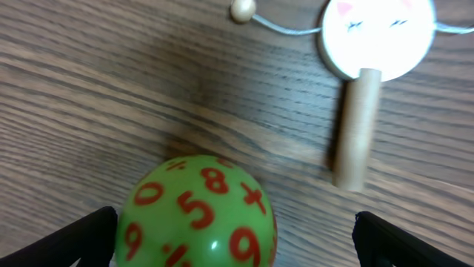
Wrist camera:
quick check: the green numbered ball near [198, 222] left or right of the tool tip left
